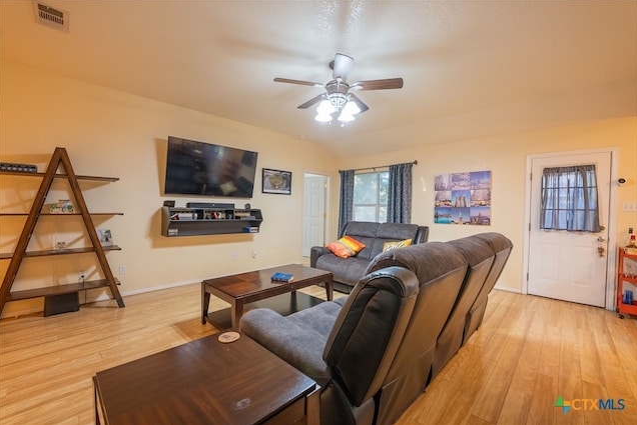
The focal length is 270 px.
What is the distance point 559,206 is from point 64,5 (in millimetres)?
5346

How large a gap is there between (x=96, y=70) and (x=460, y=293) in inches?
152

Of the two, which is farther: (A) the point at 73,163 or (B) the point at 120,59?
(A) the point at 73,163

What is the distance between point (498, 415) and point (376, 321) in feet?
4.06

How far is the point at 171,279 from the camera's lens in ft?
12.7

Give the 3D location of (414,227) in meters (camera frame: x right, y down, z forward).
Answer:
(1.38, 0.22, 3.97)

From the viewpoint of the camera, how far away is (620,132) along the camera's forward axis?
10.5 ft

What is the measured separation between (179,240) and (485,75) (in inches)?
168

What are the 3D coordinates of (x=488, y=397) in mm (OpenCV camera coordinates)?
(1068, 1166, 1729)

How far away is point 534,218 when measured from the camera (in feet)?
12.4

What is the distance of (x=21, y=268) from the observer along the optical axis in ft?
9.39

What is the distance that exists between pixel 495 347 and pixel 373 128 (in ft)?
11.7

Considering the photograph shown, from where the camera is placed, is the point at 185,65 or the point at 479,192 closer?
the point at 185,65

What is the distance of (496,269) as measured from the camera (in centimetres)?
204

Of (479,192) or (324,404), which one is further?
(479,192)

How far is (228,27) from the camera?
214 cm

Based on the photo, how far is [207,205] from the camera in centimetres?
412

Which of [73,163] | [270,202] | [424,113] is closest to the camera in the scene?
[73,163]

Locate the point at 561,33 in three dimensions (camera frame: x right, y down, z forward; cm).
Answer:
(186, -137, 210)

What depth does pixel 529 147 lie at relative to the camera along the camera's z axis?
150 inches

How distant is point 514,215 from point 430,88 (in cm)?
227

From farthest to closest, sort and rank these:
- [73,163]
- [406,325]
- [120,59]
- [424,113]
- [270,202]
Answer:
[270,202]
[424,113]
[73,163]
[120,59]
[406,325]

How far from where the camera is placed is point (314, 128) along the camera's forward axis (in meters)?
4.78
